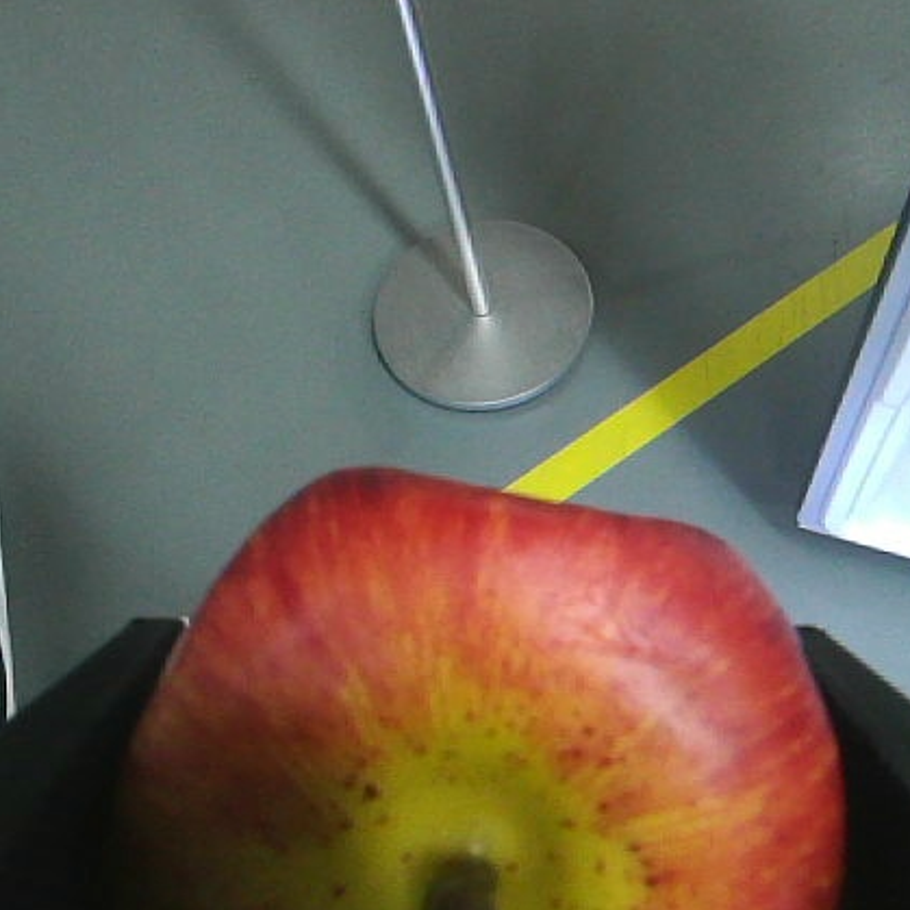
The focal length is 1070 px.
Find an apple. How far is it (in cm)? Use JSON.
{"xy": [472, 737], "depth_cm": 8.8}
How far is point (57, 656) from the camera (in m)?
1.182
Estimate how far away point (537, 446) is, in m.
1.248
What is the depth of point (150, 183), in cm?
152.1
